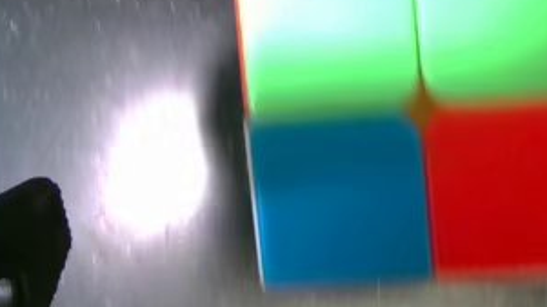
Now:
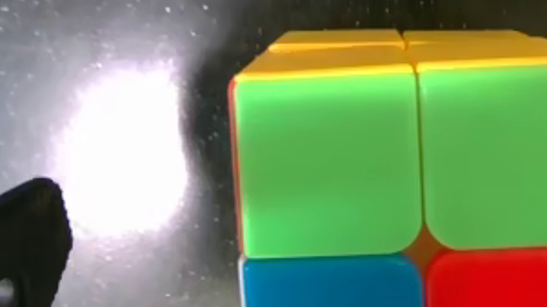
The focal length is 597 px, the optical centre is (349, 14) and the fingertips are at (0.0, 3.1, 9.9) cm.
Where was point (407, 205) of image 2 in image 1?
[403, 55]
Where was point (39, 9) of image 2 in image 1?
out of view
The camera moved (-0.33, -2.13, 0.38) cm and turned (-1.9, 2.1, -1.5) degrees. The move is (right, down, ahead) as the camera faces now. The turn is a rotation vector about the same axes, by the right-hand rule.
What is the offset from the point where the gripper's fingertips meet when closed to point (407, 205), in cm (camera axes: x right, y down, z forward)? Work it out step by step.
Match in image 1: (403, 55)
Lens distortion: small
Corrected for the turn = (403, 55) rotated by (1.9, -2.1, 1.5) degrees = (380, 36)
Disparity in y = 36 - 205 = -169 px
Pixels from centre = 36 - 14 = 22 px
Depth = (focal length · move down - pixels from centre · move ahead) / disparity = (597 · (-2.13) - 22 · 0.38) / (-169) = (-1271.61 - 8.36) / (-169) = -1279.97 / (-169) = 7.6 cm
Right of the camera = (x - centre x) · depth / focal length = (407 - 349) · 7.6 / 597 = 0.7 cm
Down from the camera = (y - centre y) · depth / focal length = (205 - 14) · 7.6 / 597 = 2.4 cm
From the fingertips = (right, down, depth) - fingertips = (0.7, 2.4, 7.6) - (0.0, 3.1, 9.9) = (0.7, -0.7, -2.3) cm
Between the fingers? maybe
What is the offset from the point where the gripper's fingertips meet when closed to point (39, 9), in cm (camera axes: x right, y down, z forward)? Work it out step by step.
Match in image 1: out of view, so can't triangulate
Depth ≈ 13.0 cm
Right of the camera = (x - centre x) · depth / focal length = (39 - 349) · 13.0 / 597 = -6.8 cm
Down from the camera = (y - centre y) · depth / focal length = (9 - 14) · 13.0 / 597 = -0.1 cm
From the fingertips = (right, down, depth) - fingertips = (-6.8, -0.1, 13.0) - (0.0, 3.1, 9.9) = (-6.8, -3.2, 3.1) cm
Between the fingers? no
